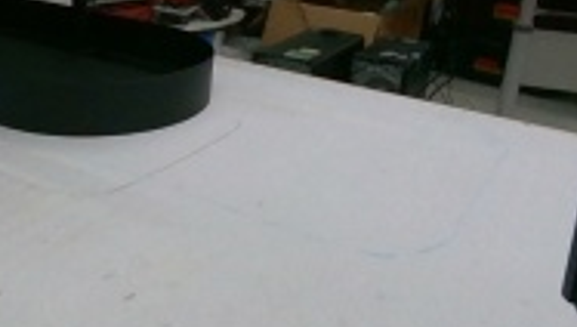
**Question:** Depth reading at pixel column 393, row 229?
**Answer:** 0.29 meters.

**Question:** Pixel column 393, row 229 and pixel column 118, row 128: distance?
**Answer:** 0.15 meters.

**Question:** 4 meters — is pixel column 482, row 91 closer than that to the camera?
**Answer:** Yes.

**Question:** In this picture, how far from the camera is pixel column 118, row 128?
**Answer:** 0.35 meters.

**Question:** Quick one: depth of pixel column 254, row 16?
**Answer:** 3.10 meters.

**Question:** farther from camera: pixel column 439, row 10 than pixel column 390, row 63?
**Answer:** Yes.

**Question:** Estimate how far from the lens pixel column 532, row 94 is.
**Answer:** 2.74 meters.

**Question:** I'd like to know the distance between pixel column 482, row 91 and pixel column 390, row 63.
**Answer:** 1.08 meters.

